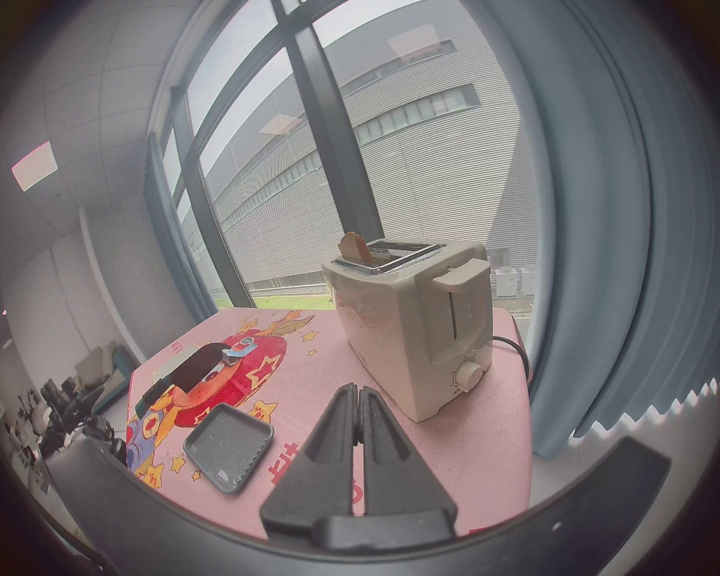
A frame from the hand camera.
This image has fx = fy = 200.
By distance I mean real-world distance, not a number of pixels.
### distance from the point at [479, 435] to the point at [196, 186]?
210.8 centimetres

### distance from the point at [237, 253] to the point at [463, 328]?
167.2 centimetres

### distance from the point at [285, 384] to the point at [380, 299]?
25.0 centimetres

